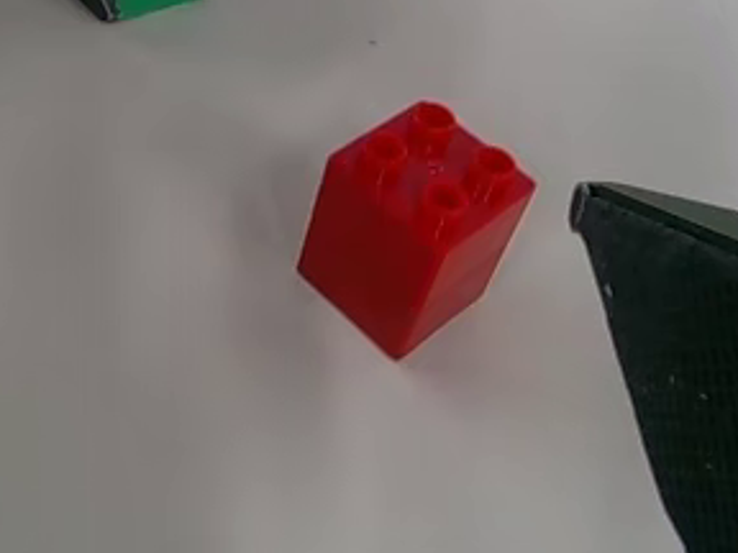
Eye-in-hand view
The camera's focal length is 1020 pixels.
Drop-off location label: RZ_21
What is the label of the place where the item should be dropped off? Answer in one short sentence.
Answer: The drop-off label is RZ_21.
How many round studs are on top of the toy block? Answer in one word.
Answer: Four
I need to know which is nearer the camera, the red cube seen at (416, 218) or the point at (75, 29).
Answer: red cube seen at (416, 218)
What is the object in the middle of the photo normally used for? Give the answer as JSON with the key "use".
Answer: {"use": "building things by stacking and joining with other toy bricks"}
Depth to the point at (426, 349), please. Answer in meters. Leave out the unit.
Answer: 0.228
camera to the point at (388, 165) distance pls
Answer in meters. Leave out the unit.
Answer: 0.205
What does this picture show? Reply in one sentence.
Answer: A red toy building block with studs on top sits on a pale surface, with a dark gripper part at the right and a bit of something green at the top left.
